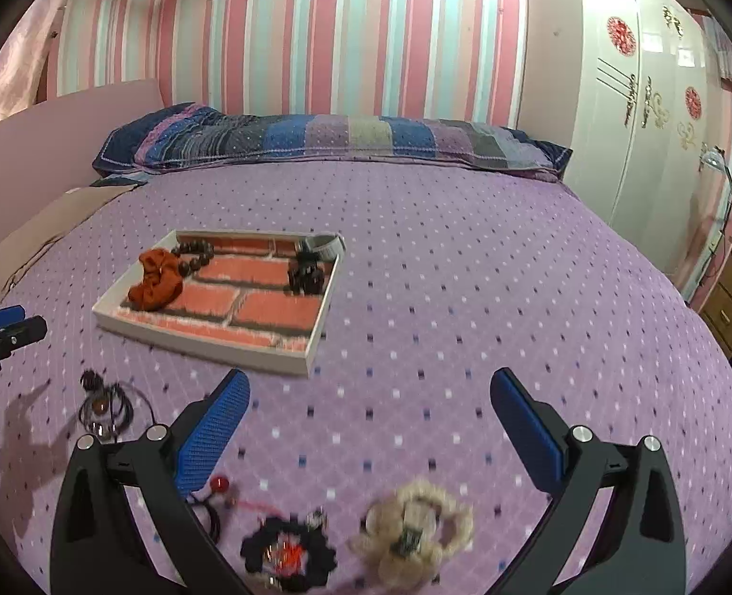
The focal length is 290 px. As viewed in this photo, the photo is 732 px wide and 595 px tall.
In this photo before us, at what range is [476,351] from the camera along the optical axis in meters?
0.32

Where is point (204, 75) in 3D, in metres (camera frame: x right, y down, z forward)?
(-0.982, -1.333, 1.194)

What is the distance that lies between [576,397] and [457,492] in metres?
0.18

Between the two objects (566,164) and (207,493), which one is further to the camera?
(566,164)

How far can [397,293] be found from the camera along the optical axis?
0.40 metres

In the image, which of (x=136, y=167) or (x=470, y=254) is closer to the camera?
(x=470, y=254)

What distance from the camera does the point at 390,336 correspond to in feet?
1.09

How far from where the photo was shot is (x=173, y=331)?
265 mm

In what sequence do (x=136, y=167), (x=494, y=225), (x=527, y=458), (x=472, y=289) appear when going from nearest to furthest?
(x=527, y=458), (x=472, y=289), (x=494, y=225), (x=136, y=167)

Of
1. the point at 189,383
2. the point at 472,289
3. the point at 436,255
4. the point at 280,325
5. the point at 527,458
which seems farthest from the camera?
the point at 436,255

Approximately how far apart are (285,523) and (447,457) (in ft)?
0.46

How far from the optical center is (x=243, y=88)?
1286 millimetres

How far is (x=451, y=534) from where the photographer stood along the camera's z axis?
0.486 ft

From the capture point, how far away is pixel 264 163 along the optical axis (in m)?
0.96

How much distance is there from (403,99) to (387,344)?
156.3 centimetres

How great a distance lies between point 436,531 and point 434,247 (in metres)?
0.43

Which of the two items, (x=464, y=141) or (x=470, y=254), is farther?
(x=464, y=141)

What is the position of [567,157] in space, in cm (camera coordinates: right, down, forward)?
(89.0, -60.7, 96.4)

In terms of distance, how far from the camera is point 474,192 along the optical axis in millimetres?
780

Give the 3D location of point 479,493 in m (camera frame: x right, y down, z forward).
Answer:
(0.092, 0.160, 0.188)

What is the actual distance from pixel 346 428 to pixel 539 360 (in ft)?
0.77

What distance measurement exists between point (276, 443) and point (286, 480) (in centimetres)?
3.6

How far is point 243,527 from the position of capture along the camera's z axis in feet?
0.51
